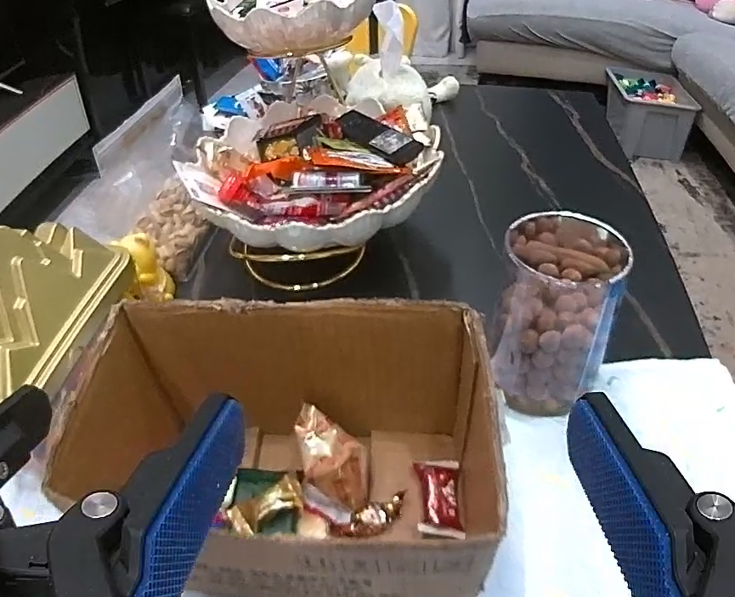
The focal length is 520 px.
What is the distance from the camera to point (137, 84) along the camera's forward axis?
1.842 meters

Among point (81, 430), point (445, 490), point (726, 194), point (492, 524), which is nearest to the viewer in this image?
point (492, 524)

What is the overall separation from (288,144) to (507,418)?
0.389 m

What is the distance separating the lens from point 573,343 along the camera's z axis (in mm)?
361

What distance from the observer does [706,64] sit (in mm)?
1192

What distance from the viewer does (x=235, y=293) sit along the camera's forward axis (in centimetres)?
56.2

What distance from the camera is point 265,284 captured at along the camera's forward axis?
567mm

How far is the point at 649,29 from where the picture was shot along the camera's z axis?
4.716 feet

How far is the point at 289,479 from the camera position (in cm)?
35.2

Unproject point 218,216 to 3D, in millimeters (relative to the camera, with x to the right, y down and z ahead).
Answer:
(-144, -77, 486)

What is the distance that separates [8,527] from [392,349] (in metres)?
0.267

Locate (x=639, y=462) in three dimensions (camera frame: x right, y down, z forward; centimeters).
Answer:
(5.5, 3.5, 9.5)

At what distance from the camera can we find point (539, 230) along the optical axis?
39.9cm

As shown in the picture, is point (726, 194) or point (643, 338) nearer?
point (643, 338)

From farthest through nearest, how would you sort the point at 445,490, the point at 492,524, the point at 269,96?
the point at 269,96, the point at 445,490, the point at 492,524

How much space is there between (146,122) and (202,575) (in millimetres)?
492

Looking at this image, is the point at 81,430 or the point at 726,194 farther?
the point at 726,194

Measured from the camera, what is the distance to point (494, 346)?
436mm

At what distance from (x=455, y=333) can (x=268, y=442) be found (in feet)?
0.612

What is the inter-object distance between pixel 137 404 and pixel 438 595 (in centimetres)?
23.4

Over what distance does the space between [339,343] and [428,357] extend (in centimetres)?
5.8

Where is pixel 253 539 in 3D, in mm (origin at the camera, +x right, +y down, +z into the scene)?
(-51, 106, 210)

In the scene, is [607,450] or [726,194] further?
[726,194]
